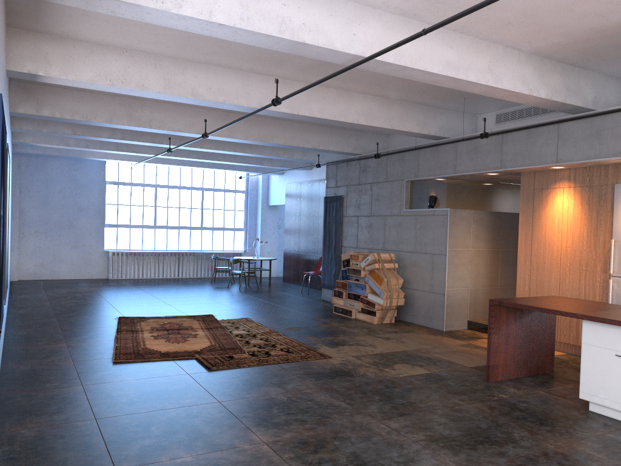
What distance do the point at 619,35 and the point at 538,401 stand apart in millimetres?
4113

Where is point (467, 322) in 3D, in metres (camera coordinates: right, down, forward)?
(2.41, 1.40, 9.65)

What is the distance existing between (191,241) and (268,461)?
14743 mm

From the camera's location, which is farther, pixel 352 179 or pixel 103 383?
pixel 352 179

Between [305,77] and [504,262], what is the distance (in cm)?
503

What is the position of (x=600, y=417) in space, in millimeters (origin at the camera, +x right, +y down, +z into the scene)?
(2547, 1641, 5115)

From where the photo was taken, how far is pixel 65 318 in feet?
30.9

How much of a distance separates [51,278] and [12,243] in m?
1.46

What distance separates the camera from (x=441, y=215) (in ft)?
31.2

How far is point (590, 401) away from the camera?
530cm

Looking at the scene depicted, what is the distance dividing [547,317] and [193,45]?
5.59m

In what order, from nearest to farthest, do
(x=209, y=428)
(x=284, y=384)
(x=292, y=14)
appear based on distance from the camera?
(x=209, y=428) < (x=292, y=14) < (x=284, y=384)

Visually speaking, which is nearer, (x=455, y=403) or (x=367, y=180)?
(x=455, y=403)

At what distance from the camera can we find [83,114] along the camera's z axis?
9.34 meters

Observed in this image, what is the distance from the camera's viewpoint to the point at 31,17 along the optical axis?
6.02 meters

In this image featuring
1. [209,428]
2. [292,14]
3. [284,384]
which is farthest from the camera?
[284,384]

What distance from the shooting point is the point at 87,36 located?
6.57 metres

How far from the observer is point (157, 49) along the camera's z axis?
696cm

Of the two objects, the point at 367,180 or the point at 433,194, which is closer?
the point at 433,194

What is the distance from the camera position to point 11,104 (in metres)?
8.79

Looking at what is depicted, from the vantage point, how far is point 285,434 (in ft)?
14.5

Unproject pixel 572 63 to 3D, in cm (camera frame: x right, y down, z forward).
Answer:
(311, -236, 699)

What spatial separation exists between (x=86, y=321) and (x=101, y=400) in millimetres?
4577
